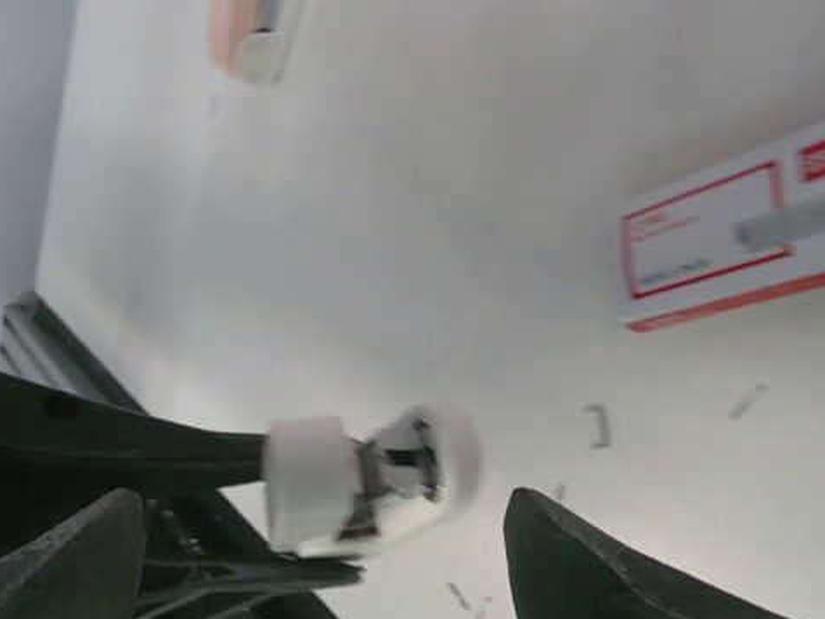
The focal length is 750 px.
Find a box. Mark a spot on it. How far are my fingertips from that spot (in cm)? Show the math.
Where the fingertips would meet: pixel (322, 503), depth ≈ 14.9 cm
Box: pixel (756, 233), depth ≈ 18.9 cm
Forward = object depth - fingertip depth = 18.9 - 14.9 = 4.0 cm
Right of the fingertips ≈ 11.0 cm
Down from the fingertips ≈ -6.4 cm
Distance = √(forward² + right² + down²) = √(4.0² + 11.0² + (-6.4)²) = 13.3 cm
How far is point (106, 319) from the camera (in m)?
0.549
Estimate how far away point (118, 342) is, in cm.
53.4
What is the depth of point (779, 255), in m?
0.185
